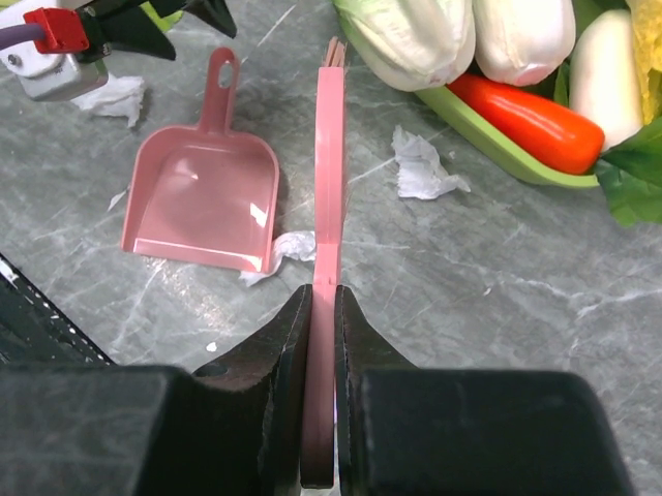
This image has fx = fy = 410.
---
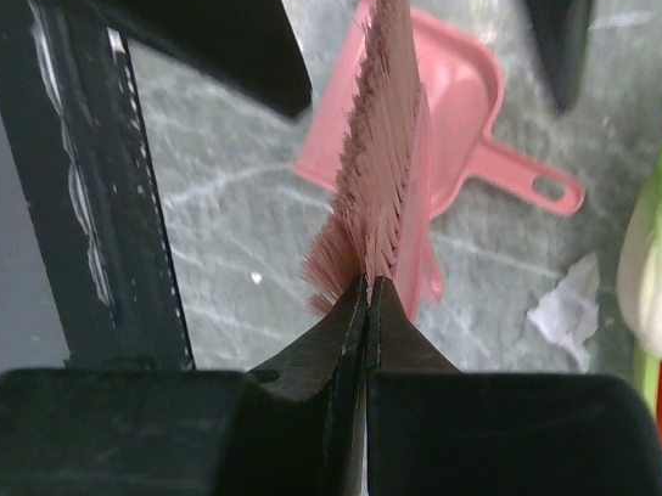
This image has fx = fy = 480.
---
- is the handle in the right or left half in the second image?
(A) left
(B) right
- B
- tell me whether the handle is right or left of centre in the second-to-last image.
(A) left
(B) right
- A
